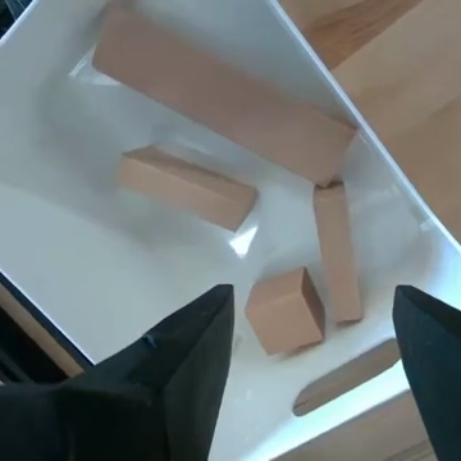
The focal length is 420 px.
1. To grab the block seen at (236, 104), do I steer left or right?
left
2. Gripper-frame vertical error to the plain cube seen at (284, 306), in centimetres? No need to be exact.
5 down
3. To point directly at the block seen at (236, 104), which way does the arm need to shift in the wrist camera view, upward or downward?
up
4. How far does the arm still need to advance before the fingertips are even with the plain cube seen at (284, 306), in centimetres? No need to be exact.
8
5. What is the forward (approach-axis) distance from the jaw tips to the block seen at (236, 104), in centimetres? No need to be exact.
11
